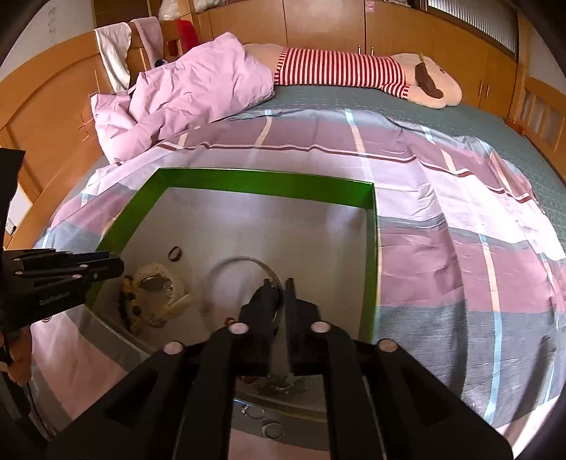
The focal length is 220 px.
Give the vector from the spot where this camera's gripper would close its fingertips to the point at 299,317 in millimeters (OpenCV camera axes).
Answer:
(7, 0, -42)

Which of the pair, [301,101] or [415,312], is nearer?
[415,312]

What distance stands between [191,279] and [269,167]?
22.3 centimetres

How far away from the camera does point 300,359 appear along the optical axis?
67 mm

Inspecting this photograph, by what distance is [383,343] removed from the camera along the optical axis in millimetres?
67

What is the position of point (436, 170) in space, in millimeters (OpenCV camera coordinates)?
(296, -112, 321)

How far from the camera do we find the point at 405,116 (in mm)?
506

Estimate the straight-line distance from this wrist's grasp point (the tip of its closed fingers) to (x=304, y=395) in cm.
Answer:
10.6

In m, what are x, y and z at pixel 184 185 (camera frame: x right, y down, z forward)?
(-0.132, -0.061, 0.278)

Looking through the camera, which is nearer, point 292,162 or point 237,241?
point 237,241

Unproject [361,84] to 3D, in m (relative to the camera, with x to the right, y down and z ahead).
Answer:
(0.331, -0.592, 0.692)

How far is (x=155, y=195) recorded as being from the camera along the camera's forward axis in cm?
26.8

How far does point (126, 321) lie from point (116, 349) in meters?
0.041

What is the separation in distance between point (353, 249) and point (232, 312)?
149mm

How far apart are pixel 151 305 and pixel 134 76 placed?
79.9cm

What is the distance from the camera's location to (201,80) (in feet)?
1.535

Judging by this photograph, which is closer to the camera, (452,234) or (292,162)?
(452,234)

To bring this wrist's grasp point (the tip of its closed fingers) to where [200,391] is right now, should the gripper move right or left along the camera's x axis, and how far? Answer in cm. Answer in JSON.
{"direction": "left", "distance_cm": 2.4}

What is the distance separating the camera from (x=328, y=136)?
42.1 centimetres

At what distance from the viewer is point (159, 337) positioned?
186 mm

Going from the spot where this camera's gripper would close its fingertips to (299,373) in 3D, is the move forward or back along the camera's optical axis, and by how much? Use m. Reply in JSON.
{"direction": "back", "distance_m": 0.062}

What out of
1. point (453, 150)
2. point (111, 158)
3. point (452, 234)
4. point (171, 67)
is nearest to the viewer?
point (452, 234)

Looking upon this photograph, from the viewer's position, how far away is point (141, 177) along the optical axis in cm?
38.5

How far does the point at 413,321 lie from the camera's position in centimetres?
17.5

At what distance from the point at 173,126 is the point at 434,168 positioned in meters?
0.600

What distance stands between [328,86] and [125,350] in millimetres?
987

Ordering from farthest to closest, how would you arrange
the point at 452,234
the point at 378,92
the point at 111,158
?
the point at 378,92 → the point at 111,158 → the point at 452,234
